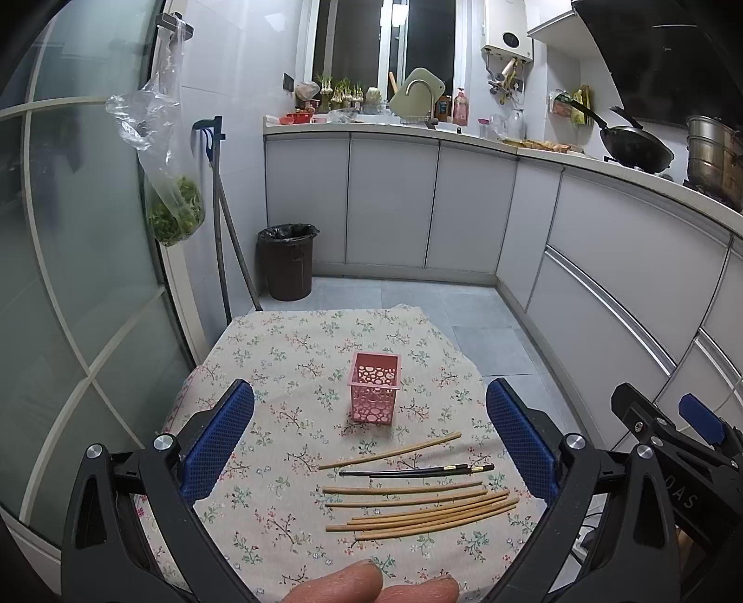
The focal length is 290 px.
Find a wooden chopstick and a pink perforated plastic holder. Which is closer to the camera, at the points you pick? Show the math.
Wooden chopstick: at (458, 434), depth ≈ 43.0 cm
Pink perforated plastic holder: at (375, 373), depth ≈ 47.7 cm
Comparison: 43.0 < 47.7
Closer: wooden chopstick
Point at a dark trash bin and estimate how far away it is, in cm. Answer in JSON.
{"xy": [284, 247], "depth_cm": 112.2}
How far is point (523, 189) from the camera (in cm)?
111.7
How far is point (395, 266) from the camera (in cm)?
145.5
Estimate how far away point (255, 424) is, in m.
0.427
